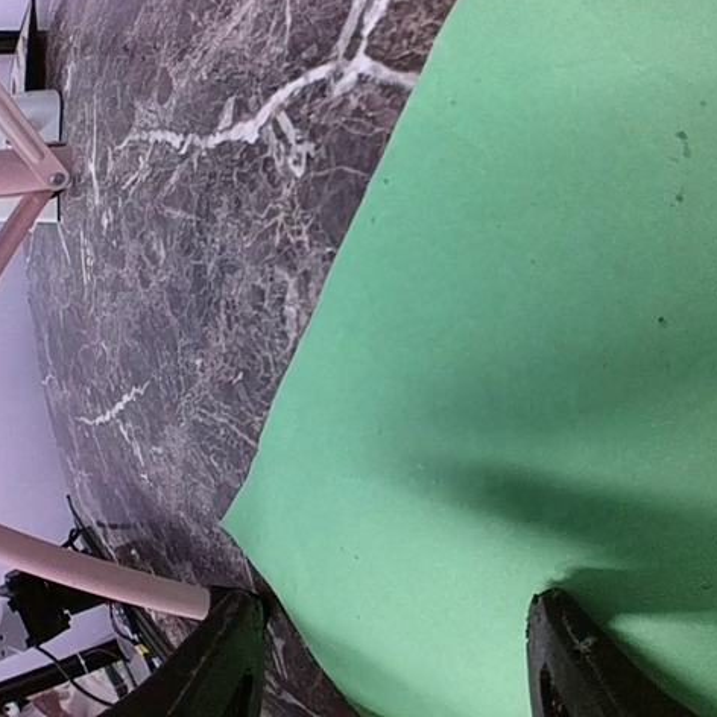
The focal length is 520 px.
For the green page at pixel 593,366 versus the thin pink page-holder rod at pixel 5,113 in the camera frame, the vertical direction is down.
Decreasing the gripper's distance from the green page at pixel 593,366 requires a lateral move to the right.
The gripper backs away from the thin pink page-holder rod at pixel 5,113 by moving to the right.
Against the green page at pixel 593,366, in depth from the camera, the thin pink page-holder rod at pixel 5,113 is farther.
